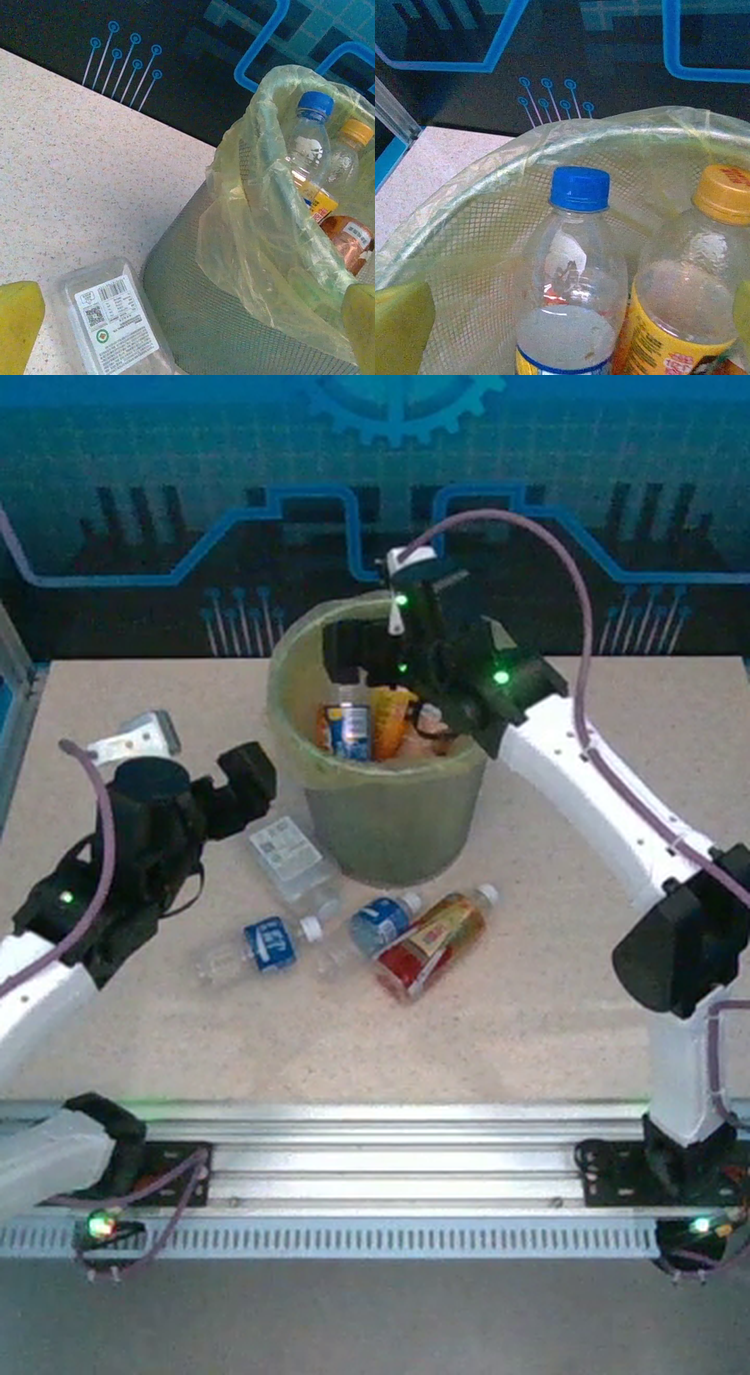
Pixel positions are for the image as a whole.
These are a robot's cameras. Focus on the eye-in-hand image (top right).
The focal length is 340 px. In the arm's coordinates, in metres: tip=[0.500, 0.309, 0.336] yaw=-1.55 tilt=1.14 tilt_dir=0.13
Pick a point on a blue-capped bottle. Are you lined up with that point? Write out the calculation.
Blue-capped bottle: pixel (572, 264)
Going straight down, the gripper lands at: (632, 370)
Error right in the image ~ -0.018 m
Error up in the image ~ 0.036 m
Image right, in the arm's axes = (cos(yaw), sin(yaw)) = (cos(-1.55), sin(-1.55)) = (0.021, -1.000)
Image up, in the arm's axes = (-sin(yaw), cos(yaw)) = (1.000, 0.021)
Move = error right * image right + error up * image up = -0.018 * (0.021, -1.000) + 0.036 * (1.000, 0.021) = (0.036, 0.019) m
Goal = tip + move = (0.500, 0.309) + (0.036, 0.019) = (0.536, 0.328) m
Distance to move = sqrt(0.036**2 + 0.019**2) = 0.041 m
Lined up (within 0.02 m)? 0.041 >= 0.02, so no
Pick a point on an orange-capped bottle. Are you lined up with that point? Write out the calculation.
Orange-capped bottle: pixel (704, 280)
Going straight down, the gripper lands at: (632, 370)
Error right in the image ~ 0.045 m
Error up in the image ~ 0.031 m
Image right, in the arm's axes = (cos(yaw), sin(yaw)) = (cos(-1.55), sin(-1.55)) = (0.021, -1.000)
Image up, in the arm's axes = (-sin(yaw), cos(yaw)) = (1.000, 0.021)
Move = error right * image right + error up * image up = 0.045 * (0.021, -1.000) + 0.031 * (1.000, 0.021) = (0.032, -0.044) m
Goal = tip + move = (0.500, 0.309) + (0.032, -0.044) = (0.532, 0.265) m
Distance to move = sqrt(0.032**2 + (-0.044)**2) = 0.054 m
Lined up (within 0.02 m)? 0.054 >= 0.02, so no
